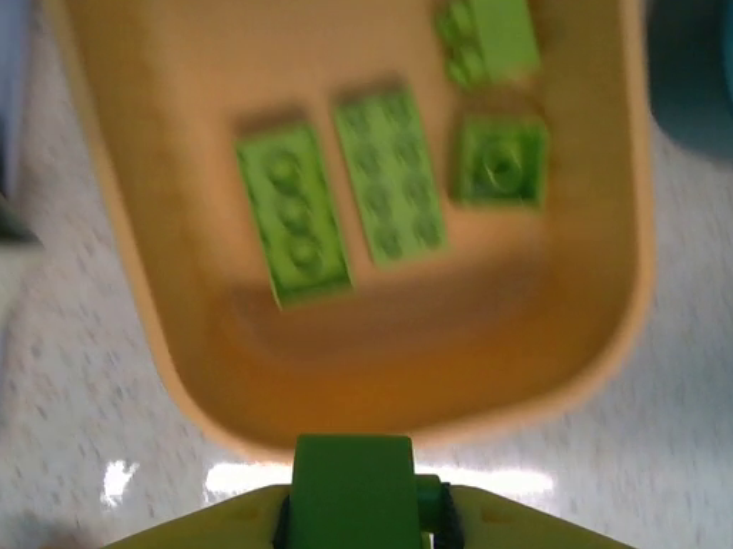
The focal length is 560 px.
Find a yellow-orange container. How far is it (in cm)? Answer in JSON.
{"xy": [398, 405], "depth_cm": 21.0}
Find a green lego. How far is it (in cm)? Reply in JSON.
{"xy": [351, 519], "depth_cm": 8.1}
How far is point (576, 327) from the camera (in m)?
0.209
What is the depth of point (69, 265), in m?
0.220
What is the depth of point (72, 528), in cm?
24.6
